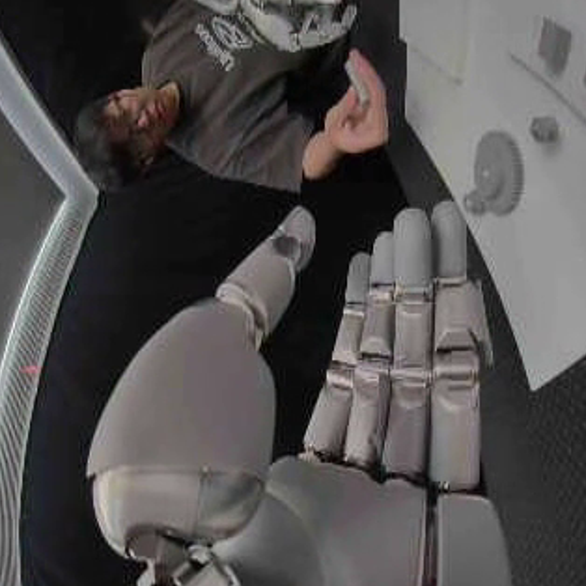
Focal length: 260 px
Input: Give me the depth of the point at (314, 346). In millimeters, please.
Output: Around 582 millimeters
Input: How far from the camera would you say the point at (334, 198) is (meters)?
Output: Around 0.663 meters
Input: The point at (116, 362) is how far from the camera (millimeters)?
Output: Around 725 millimeters
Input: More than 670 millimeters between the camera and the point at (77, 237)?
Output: Yes
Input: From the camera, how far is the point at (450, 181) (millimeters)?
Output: Around 236 millimeters
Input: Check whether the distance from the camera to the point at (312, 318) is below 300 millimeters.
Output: No
